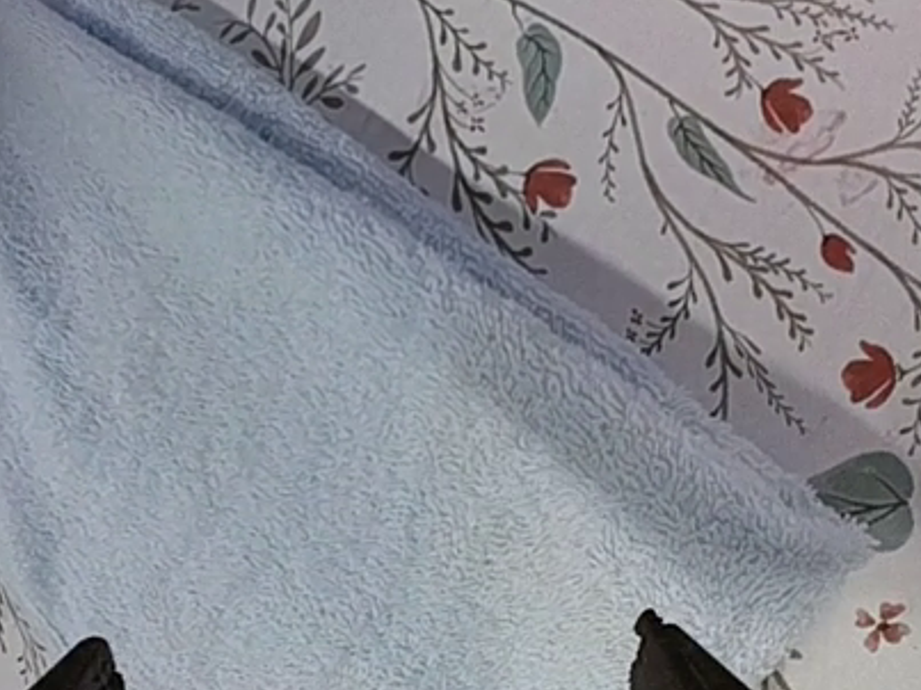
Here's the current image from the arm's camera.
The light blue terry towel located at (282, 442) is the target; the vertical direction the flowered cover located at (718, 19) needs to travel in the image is down.
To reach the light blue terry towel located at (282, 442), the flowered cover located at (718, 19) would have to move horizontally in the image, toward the left.
